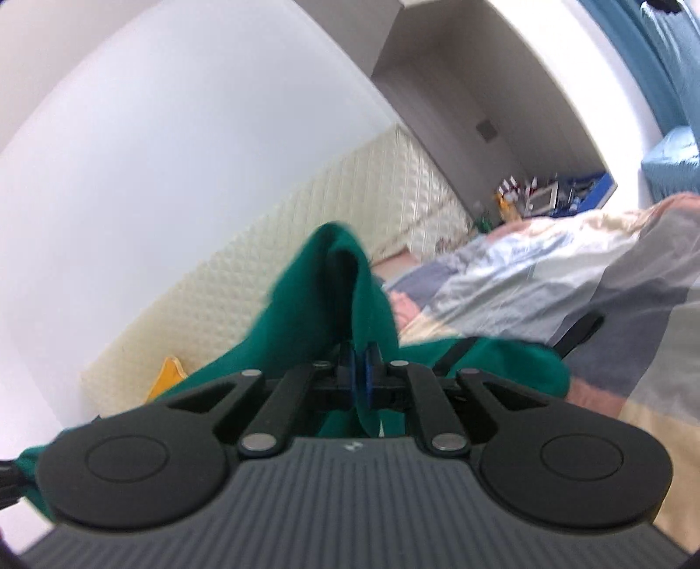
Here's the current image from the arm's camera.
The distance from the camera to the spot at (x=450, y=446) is 5 centimetres.
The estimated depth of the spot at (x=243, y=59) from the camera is 120 centimetres.
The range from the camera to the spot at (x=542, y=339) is 42 centimetres.
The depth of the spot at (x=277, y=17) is 121 centimetres.
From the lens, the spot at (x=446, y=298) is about 77 centimetres away.
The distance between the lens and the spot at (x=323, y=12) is 109 centimetres.
